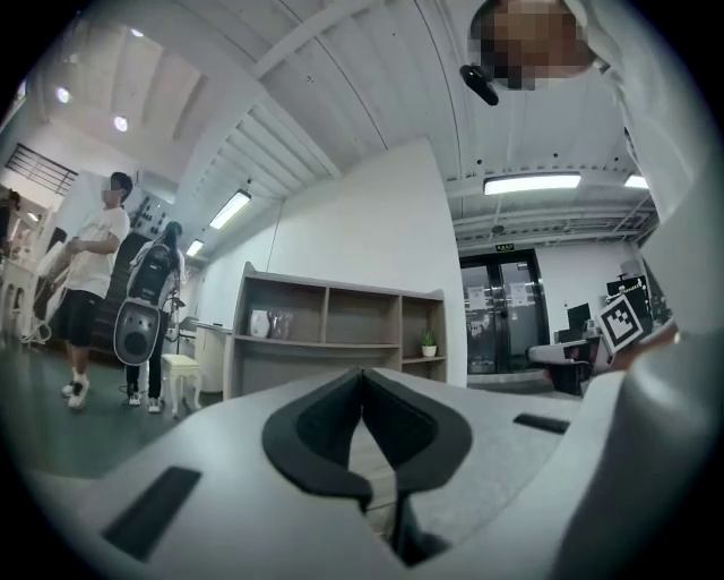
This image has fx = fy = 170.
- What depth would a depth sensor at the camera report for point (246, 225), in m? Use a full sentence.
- Point (246, 225) has a depth from the camera of 2.83 metres.
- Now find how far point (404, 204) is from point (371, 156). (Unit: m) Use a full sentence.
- The 3D distance between point (371, 156) and point (404, 204) comes to 0.89 metres.
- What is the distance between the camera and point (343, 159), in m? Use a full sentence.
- Relative to the camera, point (343, 159) sits at a depth of 1.67 metres.
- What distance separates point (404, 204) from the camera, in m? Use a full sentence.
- From the viewpoint of this photo, point (404, 204) is 1.24 metres away.
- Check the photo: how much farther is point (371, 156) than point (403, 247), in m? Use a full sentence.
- Relative to point (403, 247), point (371, 156) is further back by 0.45 metres.
